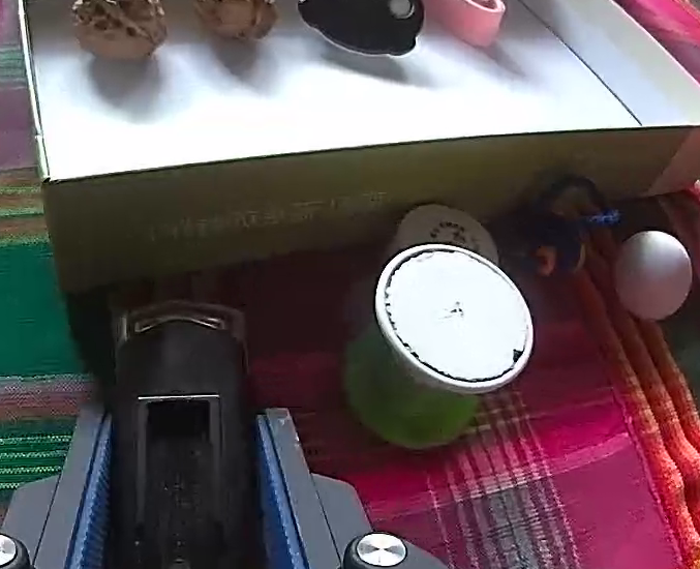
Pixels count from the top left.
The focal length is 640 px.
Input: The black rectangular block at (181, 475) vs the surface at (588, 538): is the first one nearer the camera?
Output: yes
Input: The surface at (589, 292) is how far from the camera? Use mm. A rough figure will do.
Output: Roughly 187 millimeters from the viewpoint.
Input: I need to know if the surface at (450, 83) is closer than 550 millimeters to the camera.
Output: yes
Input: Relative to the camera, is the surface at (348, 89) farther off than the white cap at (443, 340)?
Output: yes
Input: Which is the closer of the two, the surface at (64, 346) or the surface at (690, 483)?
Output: The surface at (64, 346) sits closer.
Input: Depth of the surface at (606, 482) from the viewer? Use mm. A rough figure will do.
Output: I'd estimate 149 millimeters.
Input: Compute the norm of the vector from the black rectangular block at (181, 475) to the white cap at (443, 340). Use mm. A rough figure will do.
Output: 54 millimeters or so.
